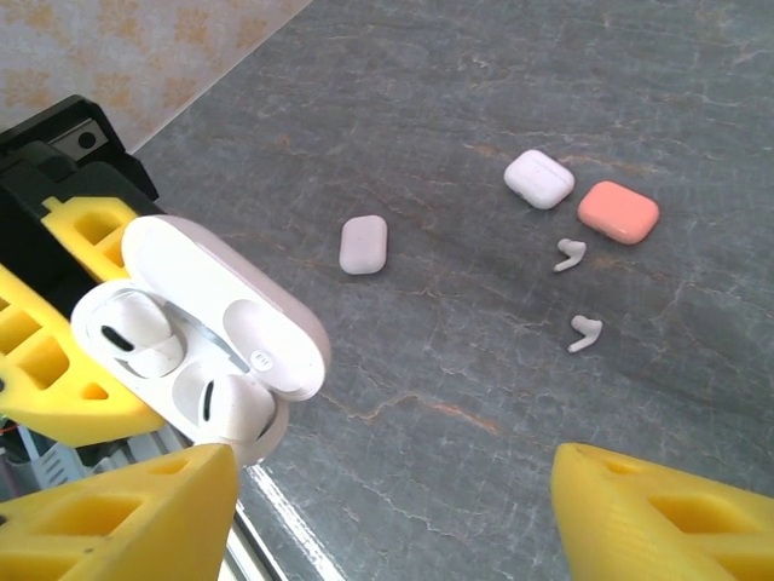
Is a finger opening of 2.6 cm too small for the small white case at [538, 178]?
a: No
b: Yes
Answer:
b: Yes
As the camera sees it, how much left or right, up or down, and forward or back does the white earbud at [573, 248] need to travel to get to the small white case at [538, 178]?
a: left by 2.1 cm / up by 6.5 cm / forward by 2.7 cm
b: left by 2.1 cm / down by 6.5 cm / forward by 2.7 cm
c: right by 2.1 cm / down by 6.5 cm / forward by 2.7 cm
d: right by 2.1 cm / up by 6.5 cm / forward by 2.7 cm
Answer:
a: left by 2.1 cm / up by 6.5 cm / forward by 2.7 cm
